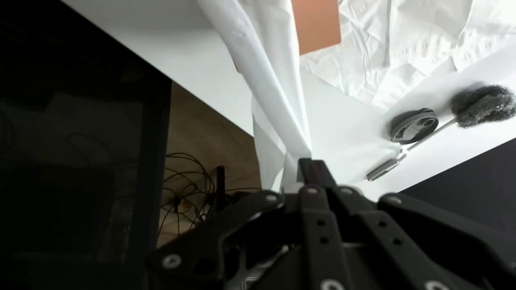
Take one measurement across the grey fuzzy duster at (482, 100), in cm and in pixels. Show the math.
Physical span ~ 6.4 cm
Edge pixels: (480, 87), (487, 122)
Span in the image = sqrt((487 - 480)**2 + (122 - 87)**2) = 36 px
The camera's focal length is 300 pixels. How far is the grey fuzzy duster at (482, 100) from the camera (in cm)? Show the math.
Depth = focal length * physical span / span in the image = 300 * 6.4 / 36 = 53.3 cm
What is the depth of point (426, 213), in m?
0.111
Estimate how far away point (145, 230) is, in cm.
46.9
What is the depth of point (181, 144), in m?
1.621
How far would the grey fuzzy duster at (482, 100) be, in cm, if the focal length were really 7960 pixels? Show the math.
Depth = focal length * physical span / span in the image = 7960 * 6.4 / 36 = 1415.1 cm
